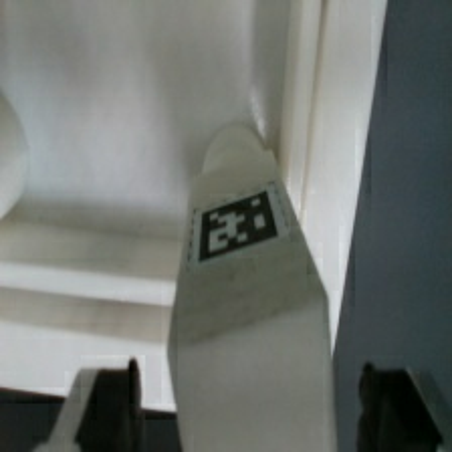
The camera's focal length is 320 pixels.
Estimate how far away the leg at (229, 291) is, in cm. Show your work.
Real size ≈ 3.4 cm
Edges: (176, 295), (321, 286)
Size in pixels = √((321 − 176)² + (295 − 286)²) = 145 px
Depth = focal length × real size ÷ size in pixels = 320 × 3.4 ÷ 145 = 7.5 cm
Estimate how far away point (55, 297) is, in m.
0.15
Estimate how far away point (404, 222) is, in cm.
16.2
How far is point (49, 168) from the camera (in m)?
0.15
